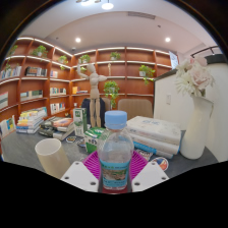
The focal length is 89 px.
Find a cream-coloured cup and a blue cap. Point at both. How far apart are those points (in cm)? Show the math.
Cream-coloured cup: pixel (51, 157), depth ~ 13.3 cm
Blue cap: pixel (116, 120), depth ~ 10.6 cm
Difference across the image ~ 15.9 cm
Depth difference = 13.3 - 10.6 = 2.7 cm
Total distance = sqrt(difference across the image**2 + depth difference**2) = sqrt(15.9**2 + 2.7**2) = 16.1 cm
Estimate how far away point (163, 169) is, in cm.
18.6
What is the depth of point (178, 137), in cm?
21.6
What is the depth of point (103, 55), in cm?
212.5
